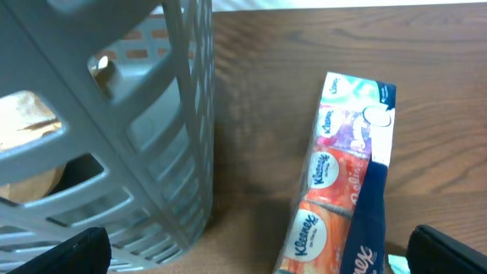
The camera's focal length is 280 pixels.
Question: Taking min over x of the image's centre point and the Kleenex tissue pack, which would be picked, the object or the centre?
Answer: the centre

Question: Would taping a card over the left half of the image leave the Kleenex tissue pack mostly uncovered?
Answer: yes

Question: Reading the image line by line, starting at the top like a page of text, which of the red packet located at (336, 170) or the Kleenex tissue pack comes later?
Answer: the Kleenex tissue pack

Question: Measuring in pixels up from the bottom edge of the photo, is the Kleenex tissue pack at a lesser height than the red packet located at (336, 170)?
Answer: yes

